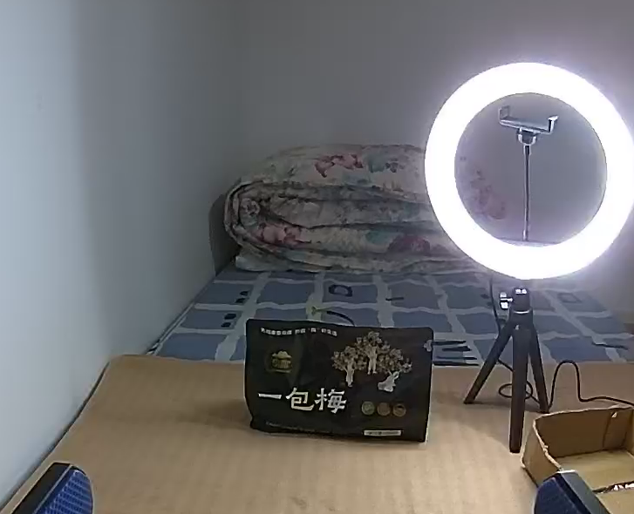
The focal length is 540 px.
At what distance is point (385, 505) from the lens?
0.524 metres

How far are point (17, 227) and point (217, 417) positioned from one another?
366 mm

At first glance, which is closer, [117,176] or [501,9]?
[117,176]

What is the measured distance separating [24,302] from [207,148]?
86.0 centimetres

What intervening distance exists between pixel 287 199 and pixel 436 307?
48.7 cm

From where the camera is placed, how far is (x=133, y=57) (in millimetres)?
891

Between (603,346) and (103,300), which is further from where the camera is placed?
(603,346)

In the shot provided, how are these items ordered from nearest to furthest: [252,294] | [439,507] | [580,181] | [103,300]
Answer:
[439,507] → [580,181] → [103,300] → [252,294]

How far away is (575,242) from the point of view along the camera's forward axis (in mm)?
604

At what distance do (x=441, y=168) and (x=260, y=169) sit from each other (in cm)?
85.4

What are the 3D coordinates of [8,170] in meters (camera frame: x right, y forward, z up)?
(-0.362, 0.556, 0.112)

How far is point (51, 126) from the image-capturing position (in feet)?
2.112

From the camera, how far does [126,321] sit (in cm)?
89.3

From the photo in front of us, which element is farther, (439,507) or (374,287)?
(374,287)

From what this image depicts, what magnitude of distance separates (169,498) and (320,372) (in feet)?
0.797

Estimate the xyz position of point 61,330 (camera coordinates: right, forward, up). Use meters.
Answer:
(-0.354, 0.680, -0.095)

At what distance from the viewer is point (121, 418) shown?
684mm

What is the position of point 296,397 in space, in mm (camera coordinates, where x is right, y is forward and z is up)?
(-26, 663, -177)

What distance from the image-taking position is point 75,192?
2.364ft

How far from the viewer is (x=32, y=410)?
0.592 m

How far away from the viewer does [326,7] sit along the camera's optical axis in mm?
1685

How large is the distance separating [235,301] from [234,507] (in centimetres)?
73.7

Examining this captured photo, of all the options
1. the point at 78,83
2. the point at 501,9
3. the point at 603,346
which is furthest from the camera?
the point at 501,9
